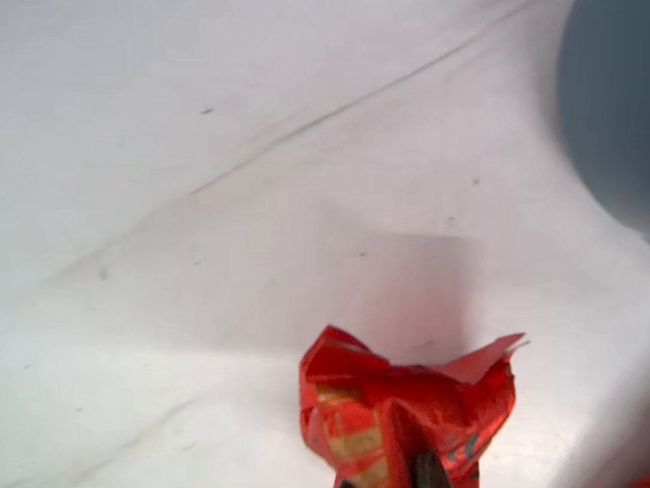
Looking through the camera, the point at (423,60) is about 10cm away.
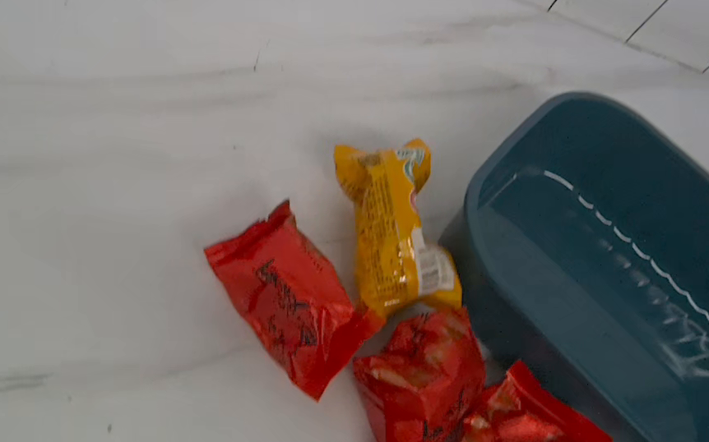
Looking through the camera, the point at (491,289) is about 30cm away.
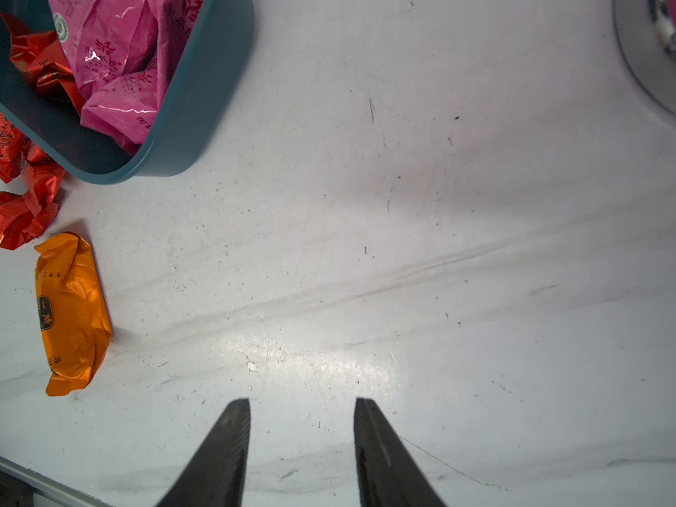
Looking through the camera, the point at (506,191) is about 18cm away.
